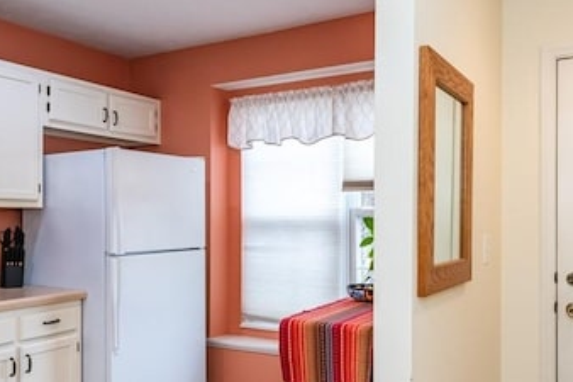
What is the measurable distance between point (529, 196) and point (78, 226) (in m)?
2.30

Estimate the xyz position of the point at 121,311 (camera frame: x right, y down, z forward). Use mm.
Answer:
(-868, 636, 3105)

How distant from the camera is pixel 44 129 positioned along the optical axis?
137 inches

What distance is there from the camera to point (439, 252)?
6.33 ft

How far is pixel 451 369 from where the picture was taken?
2072 mm

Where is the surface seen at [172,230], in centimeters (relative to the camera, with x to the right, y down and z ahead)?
(-66, 23, 345)

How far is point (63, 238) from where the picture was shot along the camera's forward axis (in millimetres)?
3279

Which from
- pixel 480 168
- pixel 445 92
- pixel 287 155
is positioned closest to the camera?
pixel 445 92

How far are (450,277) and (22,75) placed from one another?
2.47 metres

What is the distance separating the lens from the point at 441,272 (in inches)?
74.3

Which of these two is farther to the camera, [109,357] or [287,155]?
[287,155]

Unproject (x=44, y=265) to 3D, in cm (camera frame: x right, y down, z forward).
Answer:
(-136, 43, 336)

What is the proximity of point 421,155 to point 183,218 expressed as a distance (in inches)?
82.0

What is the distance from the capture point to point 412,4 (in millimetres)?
1739

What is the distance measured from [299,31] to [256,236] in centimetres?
128

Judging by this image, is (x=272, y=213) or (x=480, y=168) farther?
(x=272, y=213)

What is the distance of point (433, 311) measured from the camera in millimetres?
1883

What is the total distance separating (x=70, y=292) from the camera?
3119 millimetres

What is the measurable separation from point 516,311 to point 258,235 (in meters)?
1.67

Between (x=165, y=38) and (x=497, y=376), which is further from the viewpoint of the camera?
(x=165, y=38)

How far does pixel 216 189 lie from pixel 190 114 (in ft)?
1.72

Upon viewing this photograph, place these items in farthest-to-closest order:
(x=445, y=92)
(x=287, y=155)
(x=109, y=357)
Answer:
(x=287, y=155) > (x=109, y=357) > (x=445, y=92)

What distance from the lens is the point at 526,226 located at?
2.83 metres
